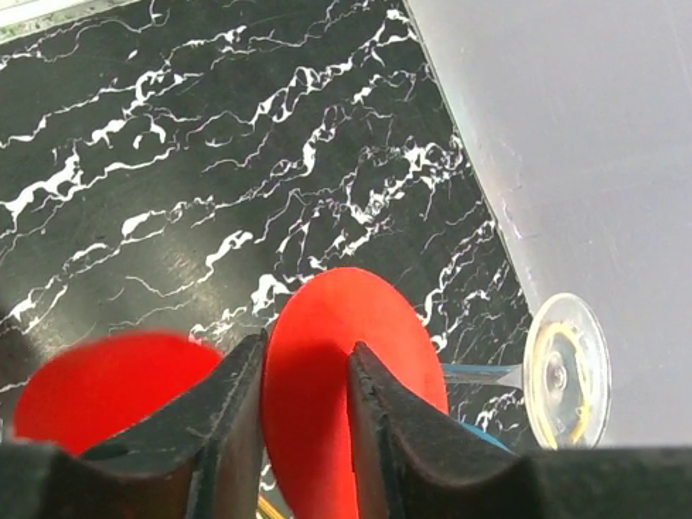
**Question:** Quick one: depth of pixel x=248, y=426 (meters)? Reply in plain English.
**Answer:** Along the camera's viewing axis, pixel x=248, y=426 is 0.097 metres out.

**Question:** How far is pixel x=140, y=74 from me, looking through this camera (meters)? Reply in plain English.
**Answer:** Pixel x=140, y=74 sits 0.431 metres from the camera.

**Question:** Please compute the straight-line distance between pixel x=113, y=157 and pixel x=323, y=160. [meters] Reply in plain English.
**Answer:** From pixel x=113, y=157 to pixel x=323, y=160 it is 0.206 metres.

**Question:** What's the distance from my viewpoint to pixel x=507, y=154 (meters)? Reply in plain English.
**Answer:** Looking through the camera, pixel x=507, y=154 is about 0.707 metres away.

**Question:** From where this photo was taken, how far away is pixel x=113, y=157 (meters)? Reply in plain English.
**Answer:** Along the camera's viewing axis, pixel x=113, y=157 is 0.411 metres out.

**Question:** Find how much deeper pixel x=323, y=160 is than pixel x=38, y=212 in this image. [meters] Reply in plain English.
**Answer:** Pixel x=323, y=160 is more remote from the camera than pixel x=38, y=212 by 0.177 metres.

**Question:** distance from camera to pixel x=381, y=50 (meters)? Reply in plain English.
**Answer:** Pixel x=381, y=50 has a depth from the camera of 0.620 metres.

